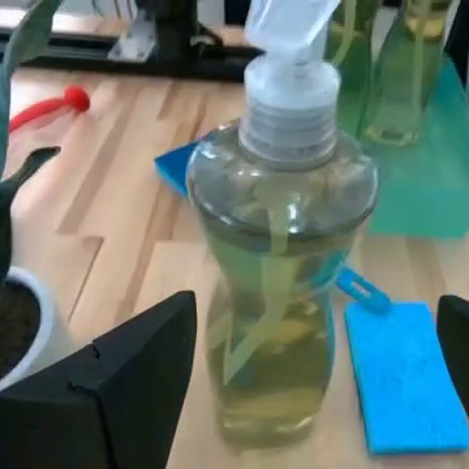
Question: For someone standing in front of the camera and facing it, is the blue sponge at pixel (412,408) to their right or left?
Answer: left

Question: Would you need to add to the blue sponge's x-coordinate to reach the centre's x?
Answer: no

Question: In a camera coordinate system whose z axis points into the scene, would the bottle at pixel (282,175) sit at a lower z than the blue sponge?
Answer: yes

Question: Compared with the blue sponge, does the bottle at pixel (282,175) have more room between it and the photo's top edge?
Answer: no

